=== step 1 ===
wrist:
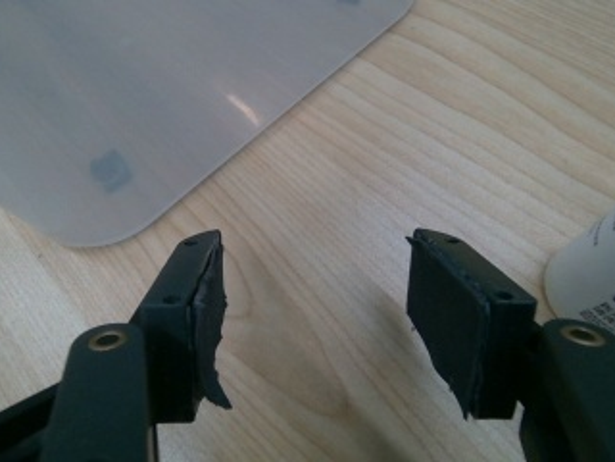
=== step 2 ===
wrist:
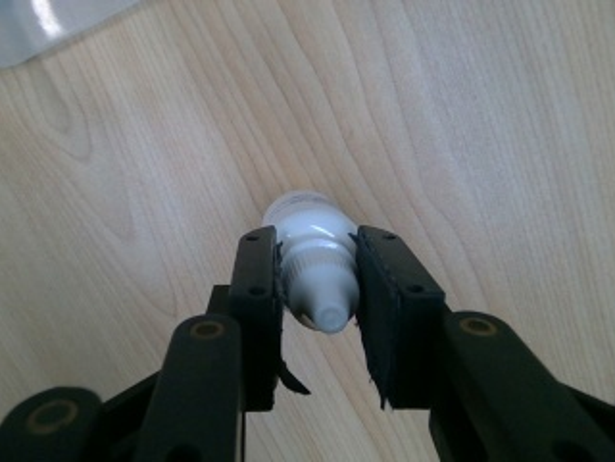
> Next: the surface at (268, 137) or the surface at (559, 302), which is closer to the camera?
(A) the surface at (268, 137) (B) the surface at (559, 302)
A
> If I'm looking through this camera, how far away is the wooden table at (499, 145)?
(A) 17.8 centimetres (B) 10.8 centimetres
A
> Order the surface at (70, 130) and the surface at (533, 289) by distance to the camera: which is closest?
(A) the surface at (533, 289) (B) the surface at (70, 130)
B
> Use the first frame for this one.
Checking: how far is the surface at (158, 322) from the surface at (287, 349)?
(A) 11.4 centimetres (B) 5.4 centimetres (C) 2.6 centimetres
B
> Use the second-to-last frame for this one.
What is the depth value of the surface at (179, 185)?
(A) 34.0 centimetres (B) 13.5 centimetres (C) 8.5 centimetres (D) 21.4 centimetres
B
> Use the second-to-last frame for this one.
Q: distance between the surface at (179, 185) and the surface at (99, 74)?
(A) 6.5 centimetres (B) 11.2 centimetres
A
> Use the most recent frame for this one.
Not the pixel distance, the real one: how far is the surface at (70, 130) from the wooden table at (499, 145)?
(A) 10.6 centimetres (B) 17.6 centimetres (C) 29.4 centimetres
B
